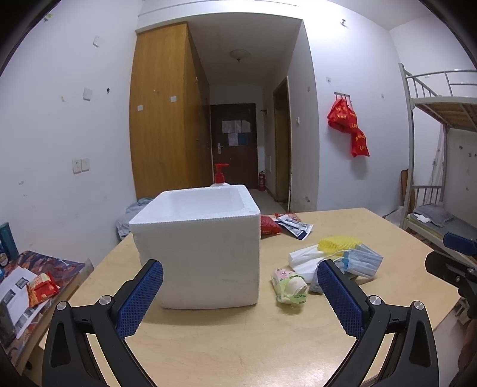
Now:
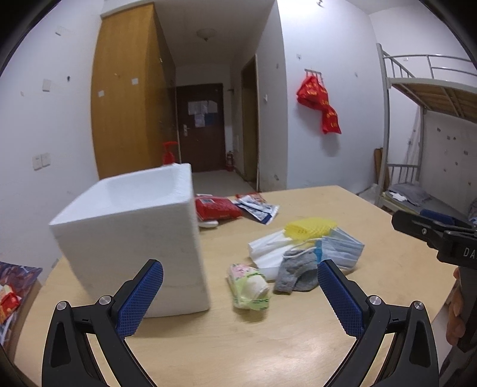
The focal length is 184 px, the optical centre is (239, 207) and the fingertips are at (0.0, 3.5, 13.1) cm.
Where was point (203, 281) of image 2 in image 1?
[258, 278]
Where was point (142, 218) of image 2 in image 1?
[215, 225]
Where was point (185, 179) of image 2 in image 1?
[248, 198]
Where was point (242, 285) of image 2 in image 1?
[285, 284]
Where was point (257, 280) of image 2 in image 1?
[298, 280]
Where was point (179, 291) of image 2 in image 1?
[237, 286]
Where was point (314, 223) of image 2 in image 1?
[342, 240]
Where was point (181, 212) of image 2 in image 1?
[252, 222]
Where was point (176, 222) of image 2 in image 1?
[247, 230]
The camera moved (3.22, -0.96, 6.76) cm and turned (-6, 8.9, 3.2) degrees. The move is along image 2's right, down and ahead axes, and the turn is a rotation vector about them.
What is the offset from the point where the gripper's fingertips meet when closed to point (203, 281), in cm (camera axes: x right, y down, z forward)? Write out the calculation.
Same point in image 1: (258, 278)
Lens distortion: too large to triangulate
Estimated depth: about 19.1 cm
Right of the camera: about -4.0 cm
Down from the camera: about 8.2 cm
From the fingertips = (right, down, depth) - fingertips = (-4.0, 8.2, 19.1) - (0.0, 3.5, 13.1) = (-4.0, 4.7, 6.0) cm
Between the fingers? no
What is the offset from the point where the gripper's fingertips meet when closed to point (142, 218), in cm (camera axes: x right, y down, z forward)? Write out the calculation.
Same point in image 1: (215, 225)
Lens distortion: too large to triangulate
Estimated depth: about 14.3 cm
Right of the camera: about -8.4 cm
Down from the camera: about 0.9 cm
From the fingertips = (right, down, depth) - fingertips = (-8.4, 0.9, 14.3) - (0.0, 3.5, 13.1) = (-8.4, -2.6, 1.2) cm
Between the fingers? no
